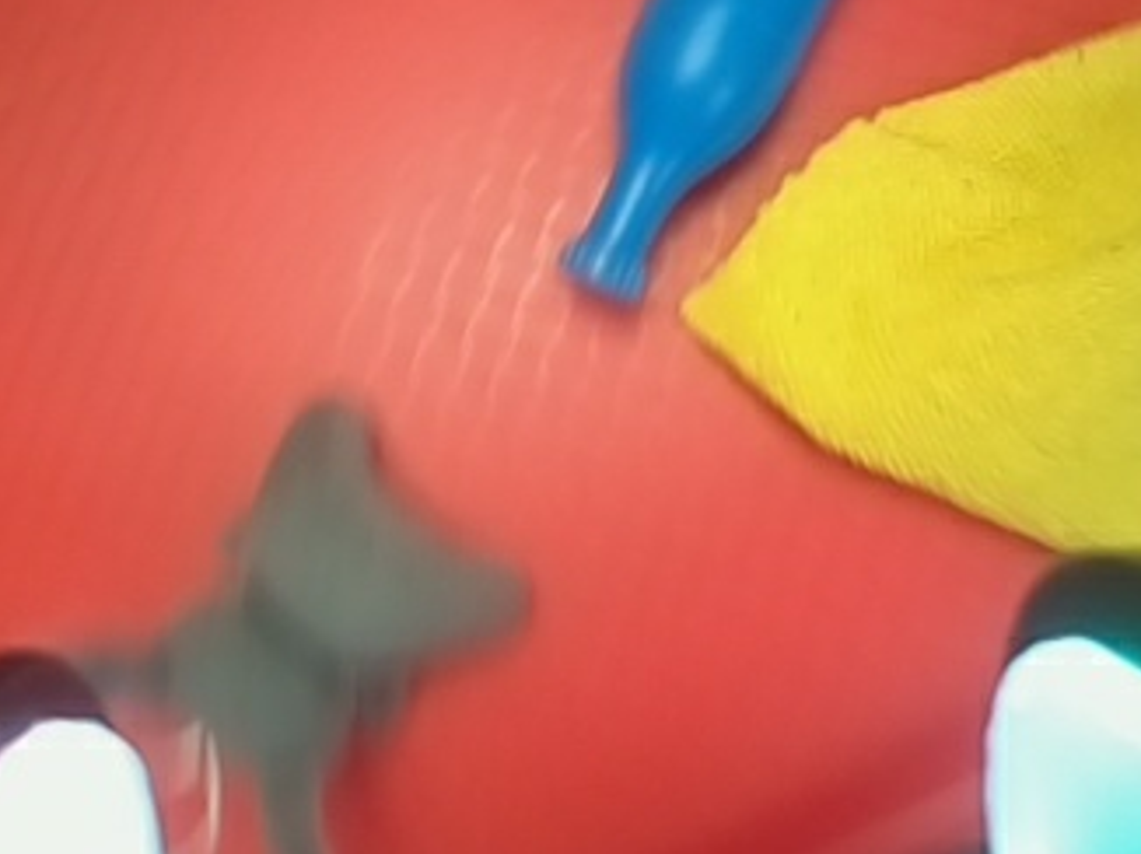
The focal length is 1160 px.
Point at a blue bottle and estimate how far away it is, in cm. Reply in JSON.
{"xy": [736, 19], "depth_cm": 22.8}
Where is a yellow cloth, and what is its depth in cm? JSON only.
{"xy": [1065, 323], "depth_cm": 20.7}
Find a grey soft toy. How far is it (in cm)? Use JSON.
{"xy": [327, 617], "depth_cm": 21.4}
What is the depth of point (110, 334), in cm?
24.3
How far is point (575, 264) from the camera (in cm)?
23.2
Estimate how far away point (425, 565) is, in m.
0.22
